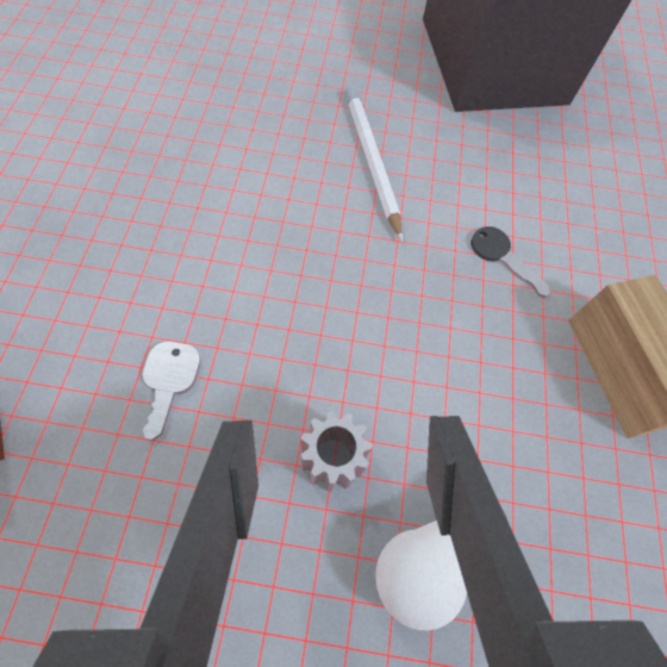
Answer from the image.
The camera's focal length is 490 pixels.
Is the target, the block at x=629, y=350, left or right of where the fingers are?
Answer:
Right.
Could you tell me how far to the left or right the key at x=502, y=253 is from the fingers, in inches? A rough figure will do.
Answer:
3 inches right.
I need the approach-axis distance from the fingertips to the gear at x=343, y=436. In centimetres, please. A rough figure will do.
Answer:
Roughly 4 centimetres.
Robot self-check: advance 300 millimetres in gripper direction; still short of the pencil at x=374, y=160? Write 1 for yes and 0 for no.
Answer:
0
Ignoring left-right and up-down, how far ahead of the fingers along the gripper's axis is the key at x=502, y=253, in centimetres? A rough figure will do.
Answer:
Roughly 12 centimetres.
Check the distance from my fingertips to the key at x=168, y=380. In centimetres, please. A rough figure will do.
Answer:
Roughly 9 centimetres.
